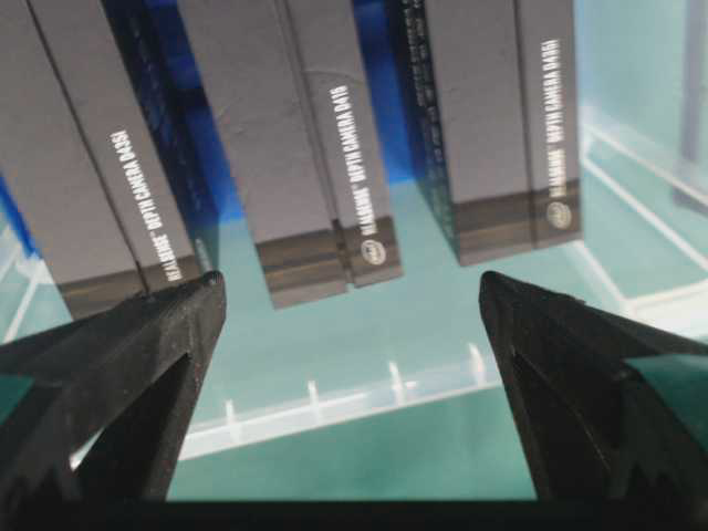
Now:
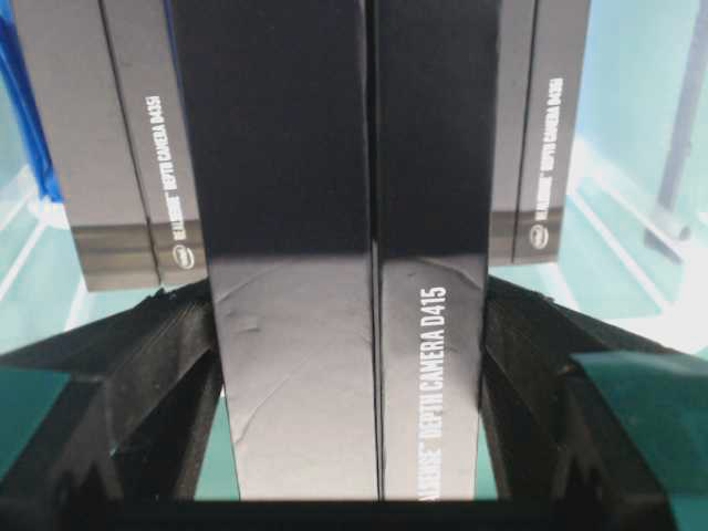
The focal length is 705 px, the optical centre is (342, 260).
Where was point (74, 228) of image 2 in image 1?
[61, 286]
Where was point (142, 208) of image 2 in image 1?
[129, 253]
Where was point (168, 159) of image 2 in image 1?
[147, 197]
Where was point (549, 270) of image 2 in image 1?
[576, 251]
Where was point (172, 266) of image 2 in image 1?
hidden
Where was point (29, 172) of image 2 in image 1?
[10, 232]
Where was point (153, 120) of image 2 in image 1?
[122, 157]
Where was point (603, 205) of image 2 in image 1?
[621, 168]
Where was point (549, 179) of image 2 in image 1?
[560, 151]
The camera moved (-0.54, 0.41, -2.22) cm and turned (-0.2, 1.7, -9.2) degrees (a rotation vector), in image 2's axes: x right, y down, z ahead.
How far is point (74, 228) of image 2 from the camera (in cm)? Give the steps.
Same point in image 1: (61, 286)
Lens distortion: small
Corrected for the turn = (61, 286) rotated by (0.2, -1.7, 9.2) degrees = (36, 236)
Parallax in x = 36 − 74 = -38 px
Pixels from centre = 36 − 342 = -306 px
Depth = (focal length × move right − pixels from centre × move ahead) / parallax = (705 × (-0.54) − (-306) × (-2.22)) / (-38) = (-380.7 − 679.32) / (-38) = -1060.02 / (-38) = 27.9 cm
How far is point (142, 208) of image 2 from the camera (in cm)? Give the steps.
Same point in image 1: (129, 253)
Lens distortion: small
Corrected for the turn = (129, 253) rotated by (0.2, -1.7, 9.2) degrees = (110, 214)
Parallax in x = 110 − 142 = -32 px
Pixels from centre = 110 − 342 = -232 px
Depth = (focal length × move right − pixels from centre × move ahead) / parallax = (705 × (-0.54) − (-232) × (-2.22)) / (-32) = (-380.7 − 515.04) / (-32) = -895.74 / (-32) = 28.0 cm
